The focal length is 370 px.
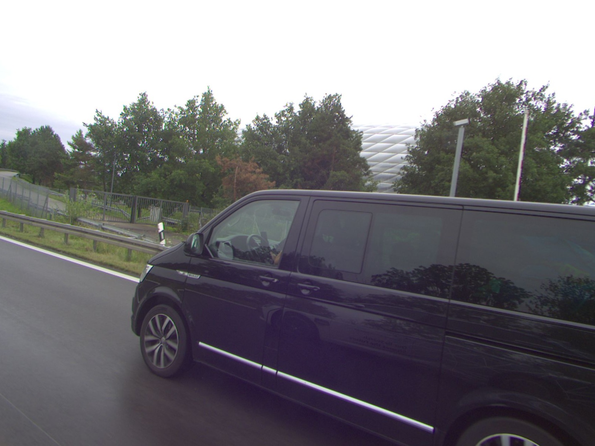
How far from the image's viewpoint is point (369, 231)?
2.60 m

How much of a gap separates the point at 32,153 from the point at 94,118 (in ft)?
126

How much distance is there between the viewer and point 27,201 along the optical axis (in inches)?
979

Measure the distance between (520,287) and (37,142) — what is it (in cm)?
7478

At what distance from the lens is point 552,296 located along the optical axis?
2.00 metres

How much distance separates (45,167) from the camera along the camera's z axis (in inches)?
2383

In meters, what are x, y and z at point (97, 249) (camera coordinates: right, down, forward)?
(-6.74, 0.87, 12.52)

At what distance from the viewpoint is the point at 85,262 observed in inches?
400

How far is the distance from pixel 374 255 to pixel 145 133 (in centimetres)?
4376

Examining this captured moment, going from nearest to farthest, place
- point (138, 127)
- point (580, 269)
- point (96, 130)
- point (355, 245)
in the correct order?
point (580, 269) < point (355, 245) < point (96, 130) < point (138, 127)

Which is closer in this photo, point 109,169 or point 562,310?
point 562,310

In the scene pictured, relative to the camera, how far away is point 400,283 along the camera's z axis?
233 cm

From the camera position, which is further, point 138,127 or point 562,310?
point 138,127

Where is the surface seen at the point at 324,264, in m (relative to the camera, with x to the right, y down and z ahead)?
(0.26, 0.38, 3.49)

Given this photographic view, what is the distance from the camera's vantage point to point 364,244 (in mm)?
2535

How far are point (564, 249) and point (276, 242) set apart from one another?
1970mm

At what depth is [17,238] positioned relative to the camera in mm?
13727

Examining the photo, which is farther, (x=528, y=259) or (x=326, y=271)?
(x=326, y=271)

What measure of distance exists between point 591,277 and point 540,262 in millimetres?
321

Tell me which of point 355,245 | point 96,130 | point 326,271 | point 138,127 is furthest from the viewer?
point 138,127

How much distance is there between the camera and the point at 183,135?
4071cm

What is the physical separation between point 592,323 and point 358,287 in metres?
1.27

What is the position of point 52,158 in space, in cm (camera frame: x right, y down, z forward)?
(-3962, -1002, 6050)
